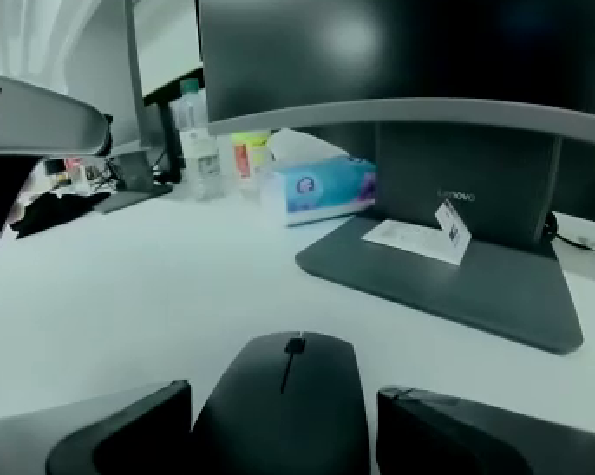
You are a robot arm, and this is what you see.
> Can you tell how far the surface at x=91, y=84 is from the camera? Measure in mm.
461
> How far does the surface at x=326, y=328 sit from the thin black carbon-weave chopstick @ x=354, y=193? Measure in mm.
No thin black carbon-weave chopstick visible
> Give me the range from the camera to the surface at x=240, y=300. Measure in mm.
185
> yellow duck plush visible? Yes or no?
No
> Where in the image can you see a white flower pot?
Not in frame
> Point to the black computer mouse.
x=276, y=449
